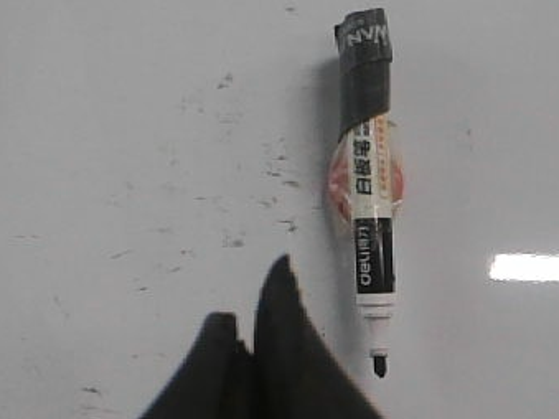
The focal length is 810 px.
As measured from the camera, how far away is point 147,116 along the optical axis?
13.15 inches

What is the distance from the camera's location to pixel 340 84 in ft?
1.097

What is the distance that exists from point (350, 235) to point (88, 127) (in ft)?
0.384

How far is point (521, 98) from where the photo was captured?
33.3cm

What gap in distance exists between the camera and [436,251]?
326 mm

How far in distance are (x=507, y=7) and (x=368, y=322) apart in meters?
0.144

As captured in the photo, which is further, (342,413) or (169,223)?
(169,223)

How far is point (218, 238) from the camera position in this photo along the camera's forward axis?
32.7cm

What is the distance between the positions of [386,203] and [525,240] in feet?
0.209

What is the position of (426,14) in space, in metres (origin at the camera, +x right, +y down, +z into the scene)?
(0.061, -0.082, 0.338)

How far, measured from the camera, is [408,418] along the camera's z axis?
31.6cm

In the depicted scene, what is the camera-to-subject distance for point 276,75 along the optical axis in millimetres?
335

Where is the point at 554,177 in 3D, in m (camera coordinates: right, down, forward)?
(0.110, -0.013, 0.328)

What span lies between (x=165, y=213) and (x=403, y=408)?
121 millimetres

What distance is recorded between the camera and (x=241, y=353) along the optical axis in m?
0.111

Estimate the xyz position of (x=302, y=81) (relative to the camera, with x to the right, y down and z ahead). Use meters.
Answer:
(0.010, -0.053, 0.335)

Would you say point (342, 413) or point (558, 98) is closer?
point (342, 413)

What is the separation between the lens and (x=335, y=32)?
31.8 centimetres

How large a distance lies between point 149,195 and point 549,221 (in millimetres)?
161

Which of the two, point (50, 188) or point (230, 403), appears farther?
point (50, 188)
